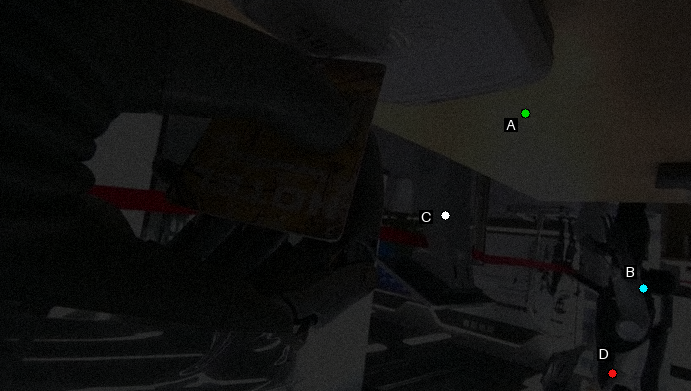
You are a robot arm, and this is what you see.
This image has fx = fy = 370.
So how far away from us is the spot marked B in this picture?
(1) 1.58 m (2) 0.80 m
(1) 1.58 m
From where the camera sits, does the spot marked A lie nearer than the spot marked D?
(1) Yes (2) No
(1) Yes
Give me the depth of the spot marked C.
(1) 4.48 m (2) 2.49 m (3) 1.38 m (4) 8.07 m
(3) 1.38 m
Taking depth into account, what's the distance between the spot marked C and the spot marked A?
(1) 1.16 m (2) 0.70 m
(1) 1.16 m
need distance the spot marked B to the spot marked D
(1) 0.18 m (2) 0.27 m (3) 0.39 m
(3) 0.39 m
